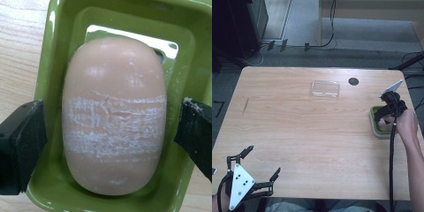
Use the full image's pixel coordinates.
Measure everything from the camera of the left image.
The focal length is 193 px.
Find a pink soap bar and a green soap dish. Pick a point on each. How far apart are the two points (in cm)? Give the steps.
Pink soap bar: pixel (115, 115), depth ~ 8.1 cm
Green soap dish: pixel (206, 40), depth ~ 10.6 cm
Offset in the image plane ~ 6.6 cm
Depth offset = 10.6 - 8.1 = 2.5 cm
Straight-line distance = sqrt(offset in the image plane**2 + depth offset**2) = sqrt(6.6**2 + 2.5**2) = 7.1 cm
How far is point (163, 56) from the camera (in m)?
0.12
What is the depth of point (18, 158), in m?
0.06
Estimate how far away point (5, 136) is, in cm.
6.2
